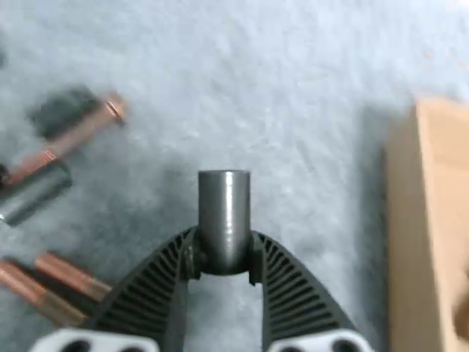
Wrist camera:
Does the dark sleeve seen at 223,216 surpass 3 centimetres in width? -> no
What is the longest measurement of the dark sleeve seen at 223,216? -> 4 centimetres
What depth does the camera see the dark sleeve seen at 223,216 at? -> 11 centimetres
